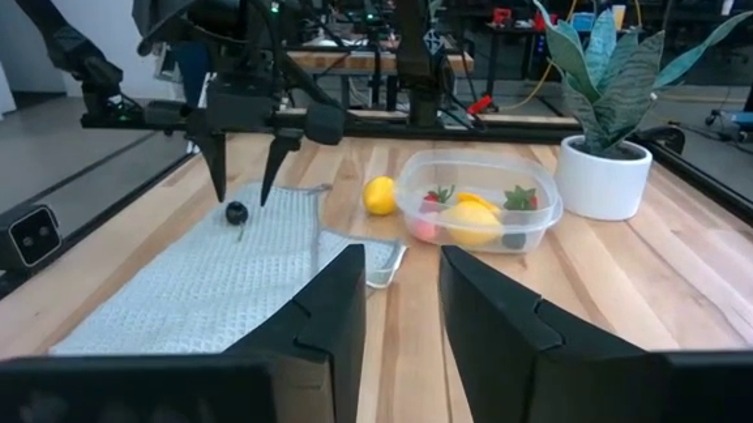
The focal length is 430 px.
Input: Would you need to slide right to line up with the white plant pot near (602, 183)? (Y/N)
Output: Y
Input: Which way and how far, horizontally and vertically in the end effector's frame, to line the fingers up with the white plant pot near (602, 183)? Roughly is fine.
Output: right by 10 in, down by 4 in
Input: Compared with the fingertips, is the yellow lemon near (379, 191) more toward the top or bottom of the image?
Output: top
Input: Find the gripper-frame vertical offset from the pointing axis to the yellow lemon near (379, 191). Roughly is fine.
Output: down by 4 in
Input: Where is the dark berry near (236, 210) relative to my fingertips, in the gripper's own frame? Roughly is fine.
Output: left by 6 in, down by 5 in, forward by 13 in
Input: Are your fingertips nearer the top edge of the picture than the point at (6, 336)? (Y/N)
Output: Y
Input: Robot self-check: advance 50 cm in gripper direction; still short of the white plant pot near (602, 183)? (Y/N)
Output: N
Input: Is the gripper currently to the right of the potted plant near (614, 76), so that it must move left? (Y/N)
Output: N
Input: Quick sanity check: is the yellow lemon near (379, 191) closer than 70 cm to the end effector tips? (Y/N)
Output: Y
